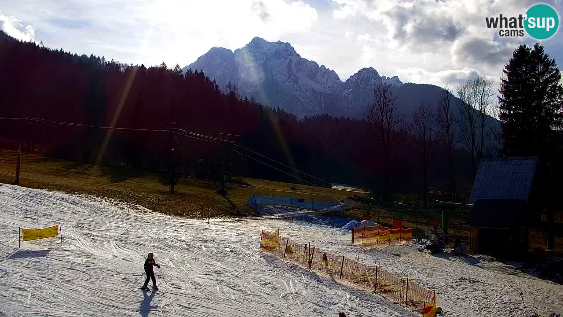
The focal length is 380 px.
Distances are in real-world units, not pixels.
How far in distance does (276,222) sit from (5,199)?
24.3 metres

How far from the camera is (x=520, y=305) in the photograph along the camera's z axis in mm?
19781

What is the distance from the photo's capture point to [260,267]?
74.4ft

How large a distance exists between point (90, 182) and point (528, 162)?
1913 inches

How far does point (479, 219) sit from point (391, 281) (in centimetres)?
1543

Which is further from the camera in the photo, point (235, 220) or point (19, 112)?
point (19, 112)

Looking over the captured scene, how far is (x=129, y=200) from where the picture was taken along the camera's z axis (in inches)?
1537

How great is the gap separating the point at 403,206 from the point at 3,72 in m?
82.6

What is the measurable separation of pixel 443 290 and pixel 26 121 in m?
80.1

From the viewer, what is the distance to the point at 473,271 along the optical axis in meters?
25.8

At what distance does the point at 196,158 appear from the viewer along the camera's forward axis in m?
74.7

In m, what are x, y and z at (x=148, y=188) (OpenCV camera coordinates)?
(-17.24, 3.92, 48.78)

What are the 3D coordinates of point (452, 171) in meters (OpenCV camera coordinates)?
(30.45, 2.31, 66.69)

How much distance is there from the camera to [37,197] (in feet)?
106

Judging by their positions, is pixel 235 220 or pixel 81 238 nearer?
pixel 81 238

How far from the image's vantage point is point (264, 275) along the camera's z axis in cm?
2136

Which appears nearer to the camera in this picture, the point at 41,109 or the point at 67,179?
the point at 67,179

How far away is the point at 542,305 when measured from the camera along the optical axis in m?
20.0

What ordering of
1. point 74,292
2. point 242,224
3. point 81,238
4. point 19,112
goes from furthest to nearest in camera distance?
point 19,112 > point 242,224 > point 81,238 > point 74,292

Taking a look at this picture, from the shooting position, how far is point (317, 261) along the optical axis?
24.6 meters

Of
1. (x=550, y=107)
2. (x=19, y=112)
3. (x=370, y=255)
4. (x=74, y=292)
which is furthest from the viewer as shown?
(x=19, y=112)

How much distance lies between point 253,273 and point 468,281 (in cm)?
1336

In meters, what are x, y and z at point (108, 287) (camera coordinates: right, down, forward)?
(-7.86, 5.88, 17.08)
